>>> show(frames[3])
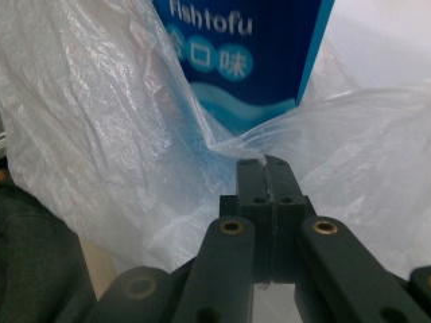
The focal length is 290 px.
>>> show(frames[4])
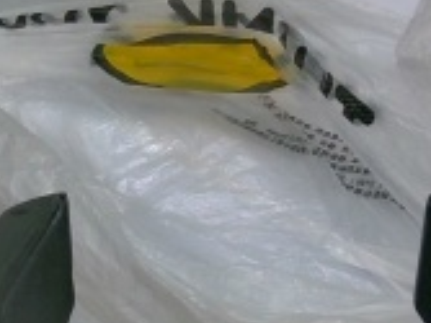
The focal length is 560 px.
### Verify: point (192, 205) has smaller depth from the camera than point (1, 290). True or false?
False

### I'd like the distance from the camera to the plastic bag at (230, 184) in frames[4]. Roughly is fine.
Approx. 22 centimetres

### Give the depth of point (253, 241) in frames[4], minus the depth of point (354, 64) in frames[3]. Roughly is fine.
-6 centimetres

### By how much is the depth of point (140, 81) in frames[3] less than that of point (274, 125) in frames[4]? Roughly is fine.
7 centimetres

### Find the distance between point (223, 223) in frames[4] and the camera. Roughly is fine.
Approx. 21 centimetres

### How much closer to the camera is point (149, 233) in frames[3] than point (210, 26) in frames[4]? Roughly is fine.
8 centimetres

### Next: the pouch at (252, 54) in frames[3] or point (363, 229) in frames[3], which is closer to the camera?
The pouch at (252, 54) in frames[3]

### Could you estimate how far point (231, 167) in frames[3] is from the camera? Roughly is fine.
Approx. 16 centimetres

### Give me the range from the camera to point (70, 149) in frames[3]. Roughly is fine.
Approx. 18 centimetres

